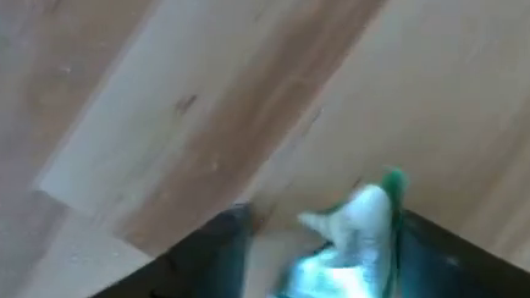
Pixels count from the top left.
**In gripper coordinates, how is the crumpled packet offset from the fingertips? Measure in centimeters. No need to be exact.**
0 centimetres right / 1 centimetre down / 1 centimetre back

